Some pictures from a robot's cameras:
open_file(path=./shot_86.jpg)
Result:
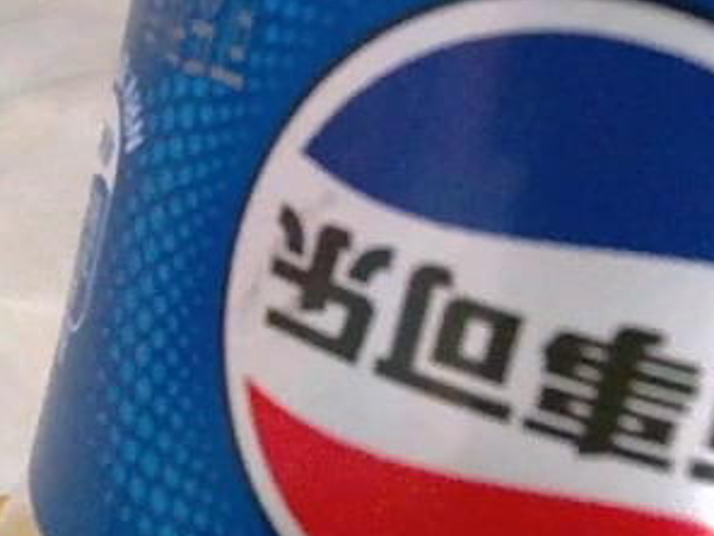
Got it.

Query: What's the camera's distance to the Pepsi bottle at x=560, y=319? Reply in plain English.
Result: I'd estimate 0.049 m.
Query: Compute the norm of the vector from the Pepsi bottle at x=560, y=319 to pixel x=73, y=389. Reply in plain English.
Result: ~0.034 m
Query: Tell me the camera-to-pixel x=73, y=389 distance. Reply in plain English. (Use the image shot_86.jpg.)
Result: About 0.064 m.
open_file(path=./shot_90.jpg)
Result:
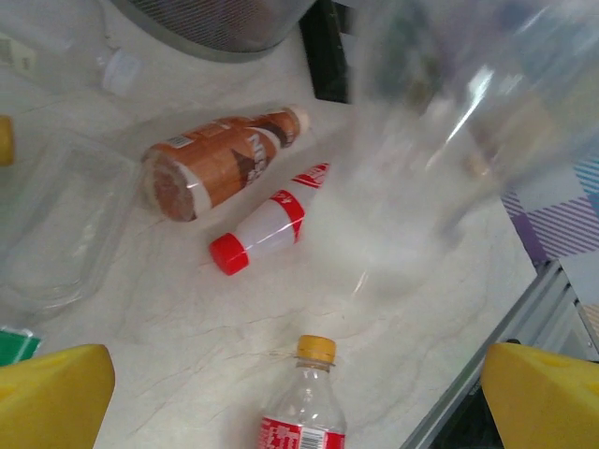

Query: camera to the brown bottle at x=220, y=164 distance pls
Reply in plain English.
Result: Approximately 0.250 m.
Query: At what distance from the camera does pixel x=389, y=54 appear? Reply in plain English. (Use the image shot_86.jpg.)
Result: 0.050 m from the camera.
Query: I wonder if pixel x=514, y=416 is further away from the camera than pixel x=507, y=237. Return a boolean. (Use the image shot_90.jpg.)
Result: False
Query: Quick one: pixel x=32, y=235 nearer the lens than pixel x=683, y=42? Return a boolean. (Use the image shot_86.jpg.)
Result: False
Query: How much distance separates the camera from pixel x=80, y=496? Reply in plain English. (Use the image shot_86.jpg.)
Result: 0.063 m or so.
